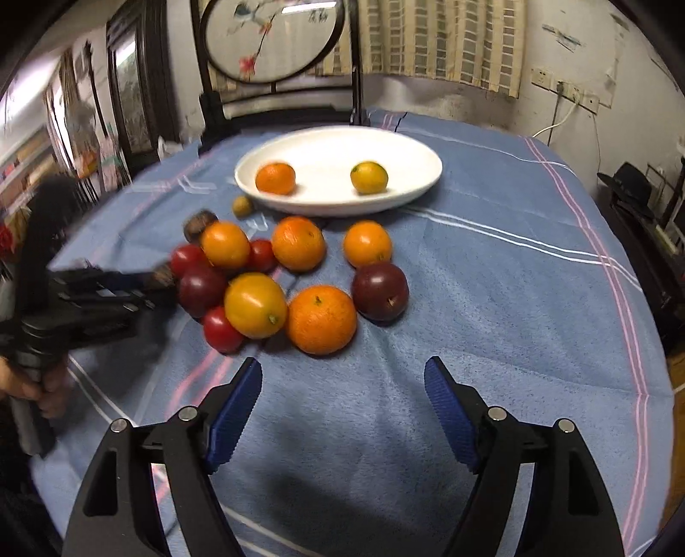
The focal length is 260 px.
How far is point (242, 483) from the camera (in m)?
0.109
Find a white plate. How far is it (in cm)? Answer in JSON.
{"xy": [322, 155], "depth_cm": 36.0}
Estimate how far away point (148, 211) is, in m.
0.302
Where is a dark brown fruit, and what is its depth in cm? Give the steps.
Pixel: (379, 285)
Endpoints: (374, 262), (386, 321)
Size in the image = sqrt((386 - 374)^2 + (321 - 262)^2) = 60 px
Physical size: about 3.8 cm
Depth = focal length * physical size / size in the image = 260 * 3.8 / 60 = 16.5 cm
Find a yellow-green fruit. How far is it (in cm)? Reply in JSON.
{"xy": [369, 177], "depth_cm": 23.7}
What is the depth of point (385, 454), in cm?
12.0
